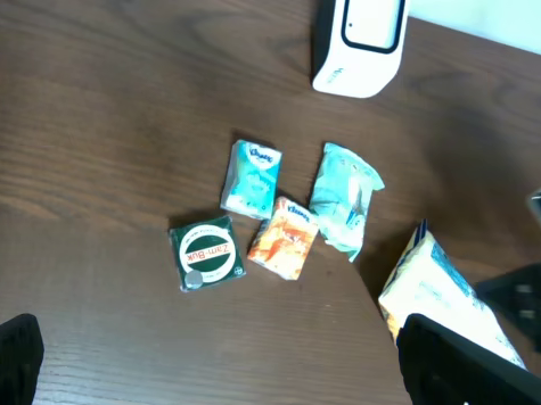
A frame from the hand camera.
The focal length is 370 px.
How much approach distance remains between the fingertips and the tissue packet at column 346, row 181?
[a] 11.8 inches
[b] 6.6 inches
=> a
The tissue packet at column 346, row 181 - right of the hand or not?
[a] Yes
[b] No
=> a
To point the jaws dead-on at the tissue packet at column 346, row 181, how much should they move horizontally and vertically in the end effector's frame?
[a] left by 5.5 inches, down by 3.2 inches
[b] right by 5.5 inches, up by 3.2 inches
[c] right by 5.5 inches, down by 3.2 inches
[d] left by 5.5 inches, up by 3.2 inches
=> c
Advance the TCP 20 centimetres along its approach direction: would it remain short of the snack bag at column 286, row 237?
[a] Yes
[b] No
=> a
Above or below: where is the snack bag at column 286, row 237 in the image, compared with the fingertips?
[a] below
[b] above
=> b
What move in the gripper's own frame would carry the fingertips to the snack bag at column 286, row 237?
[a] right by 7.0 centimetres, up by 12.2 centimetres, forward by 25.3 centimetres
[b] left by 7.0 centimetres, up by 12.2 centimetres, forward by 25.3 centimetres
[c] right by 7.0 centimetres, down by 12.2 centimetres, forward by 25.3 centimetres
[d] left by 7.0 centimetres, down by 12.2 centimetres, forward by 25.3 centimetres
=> c
